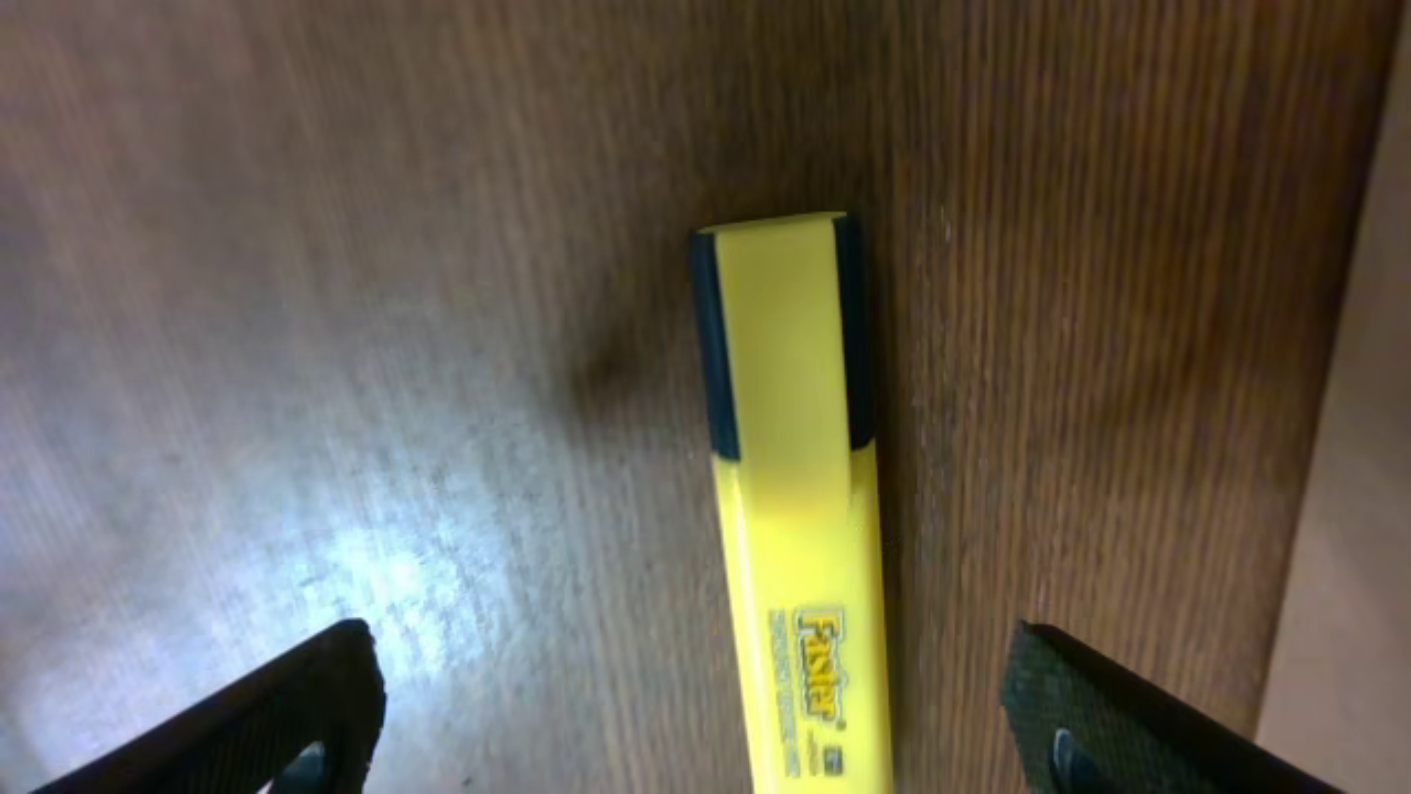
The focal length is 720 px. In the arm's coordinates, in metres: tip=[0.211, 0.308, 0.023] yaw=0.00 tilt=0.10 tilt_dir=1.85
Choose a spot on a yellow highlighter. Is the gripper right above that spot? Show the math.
Yellow highlighter: pixel (799, 530)
Where the gripper would land: (705, 525)
Offset right in the picture ≈ 0.015 m
Offset up in the picture ≈ 0.009 m
Picture right, in the arm's axes = (cos(yaw), sin(yaw)) = (cos(0.00), sin(0.00)) = (1.000, 0.000)
Picture up, in the arm's axes = (-sin(yaw), cos(yaw)) = (0.000, 1.000)
Move = offset right * picture right + offset up * picture up = 0.015 * (1.000, 0.000) + 0.009 * (0.000, 1.000) = (0.015, 0.009) m
New position = tip + move = (0.211, 0.308) + (0.015, 0.009) = (0.226, 0.317) m
Length of the move = sqrt(0.015^2 + 0.009^2) = 0.017 m
Lined up (within 0.02 m)? 0.017 < 0.02, so yes
